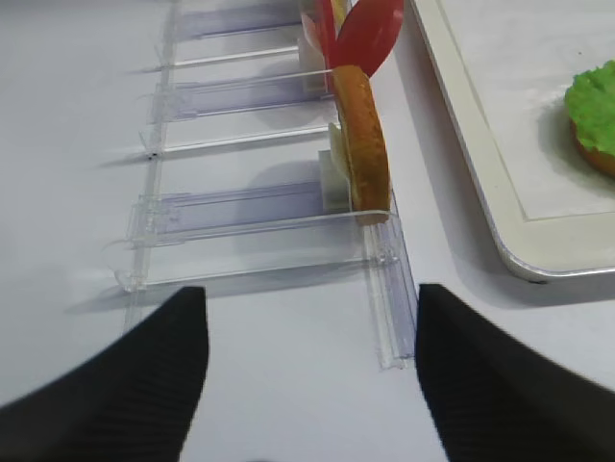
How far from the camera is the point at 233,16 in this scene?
0.479m

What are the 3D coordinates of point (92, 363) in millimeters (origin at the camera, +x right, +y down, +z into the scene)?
(-37, 26, 82)

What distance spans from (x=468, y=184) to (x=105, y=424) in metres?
0.312

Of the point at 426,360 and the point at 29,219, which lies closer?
the point at 426,360

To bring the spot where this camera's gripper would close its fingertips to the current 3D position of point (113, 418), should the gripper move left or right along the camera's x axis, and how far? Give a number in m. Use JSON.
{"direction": "left", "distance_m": 0.029}

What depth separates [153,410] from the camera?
84mm

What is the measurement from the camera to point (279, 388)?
270 millimetres

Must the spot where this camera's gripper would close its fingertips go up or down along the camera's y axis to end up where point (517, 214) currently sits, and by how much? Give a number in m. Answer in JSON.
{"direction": "up", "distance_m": 0.025}

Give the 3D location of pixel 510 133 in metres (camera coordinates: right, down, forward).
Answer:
(0.152, -0.057, 0.357)

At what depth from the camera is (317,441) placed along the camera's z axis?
25.4 cm

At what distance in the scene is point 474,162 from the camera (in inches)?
13.17

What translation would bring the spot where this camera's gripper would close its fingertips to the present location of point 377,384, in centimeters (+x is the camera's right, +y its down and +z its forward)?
(3.8, 7.1, 14.6)

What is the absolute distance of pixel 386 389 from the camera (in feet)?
0.868

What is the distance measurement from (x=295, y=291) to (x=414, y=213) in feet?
0.327

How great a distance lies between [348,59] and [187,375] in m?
0.312

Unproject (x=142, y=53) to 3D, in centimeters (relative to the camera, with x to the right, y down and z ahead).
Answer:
(-16.1, -15.1, 45.9)

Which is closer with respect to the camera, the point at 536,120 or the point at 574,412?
the point at 574,412

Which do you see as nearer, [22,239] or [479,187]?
[479,187]

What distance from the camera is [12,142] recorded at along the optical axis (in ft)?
1.332

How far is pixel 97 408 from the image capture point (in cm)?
6.6

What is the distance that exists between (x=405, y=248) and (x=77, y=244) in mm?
231

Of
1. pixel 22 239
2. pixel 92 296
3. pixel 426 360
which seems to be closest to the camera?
pixel 426 360

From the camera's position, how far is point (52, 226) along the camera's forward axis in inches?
13.80

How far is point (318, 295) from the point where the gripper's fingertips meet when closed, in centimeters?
18.1

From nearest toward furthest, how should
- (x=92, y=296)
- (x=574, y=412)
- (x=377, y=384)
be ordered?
1. (x=574, y=412)
2. (x=377, y=384)
3. (x=92, y=296)

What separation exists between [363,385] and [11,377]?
0.214 metres

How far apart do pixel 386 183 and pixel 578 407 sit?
0.652ft
